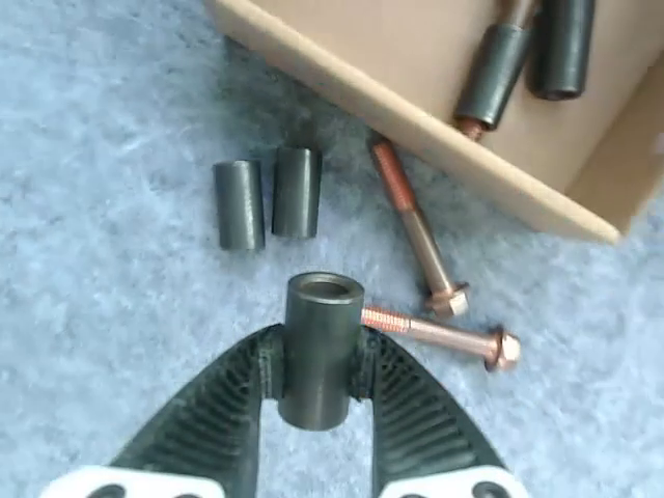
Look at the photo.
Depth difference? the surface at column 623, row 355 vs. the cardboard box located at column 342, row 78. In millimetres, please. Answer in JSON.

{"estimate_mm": 64}

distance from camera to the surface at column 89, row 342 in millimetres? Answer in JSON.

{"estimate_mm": 198}

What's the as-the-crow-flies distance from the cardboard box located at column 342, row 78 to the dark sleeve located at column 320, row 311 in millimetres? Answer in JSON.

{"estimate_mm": 71}

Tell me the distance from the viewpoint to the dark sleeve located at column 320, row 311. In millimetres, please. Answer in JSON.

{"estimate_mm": 107}

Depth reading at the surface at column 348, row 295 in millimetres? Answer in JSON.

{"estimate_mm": 111}

